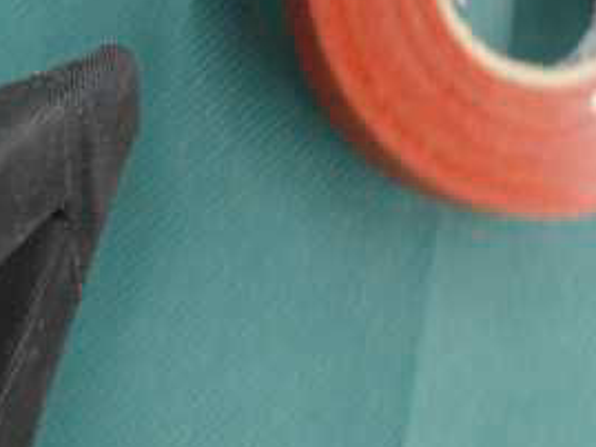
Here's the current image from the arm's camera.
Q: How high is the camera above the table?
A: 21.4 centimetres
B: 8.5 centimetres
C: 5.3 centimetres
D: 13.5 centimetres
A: A
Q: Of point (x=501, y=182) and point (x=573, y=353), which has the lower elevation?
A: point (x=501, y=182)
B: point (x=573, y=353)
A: B
